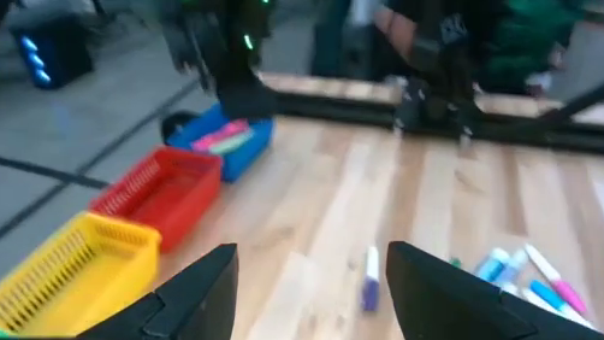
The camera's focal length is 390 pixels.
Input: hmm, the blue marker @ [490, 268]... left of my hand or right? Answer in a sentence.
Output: Relative to the end effector, the blue marker @ [490, 268] falls on the right.
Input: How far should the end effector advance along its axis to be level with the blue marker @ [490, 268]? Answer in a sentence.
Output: The forward offset of the blue marker @ [490, 268] from the gripper's fingertips along the gripper's axis is 0.262 m.
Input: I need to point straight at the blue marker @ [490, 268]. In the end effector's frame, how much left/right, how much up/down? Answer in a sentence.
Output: In the tool frame, pointing the fingers straight at the blue marker @ [490, 268] calls for a shift of 0.210 m to the right and 0.158 m down.
